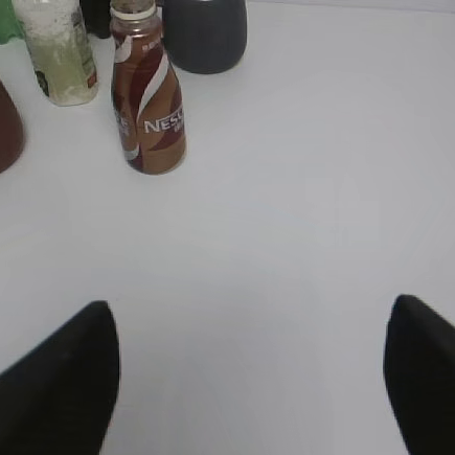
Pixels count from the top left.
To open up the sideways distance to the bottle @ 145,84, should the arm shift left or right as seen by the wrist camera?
Right

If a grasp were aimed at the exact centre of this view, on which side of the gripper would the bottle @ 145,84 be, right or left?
Left

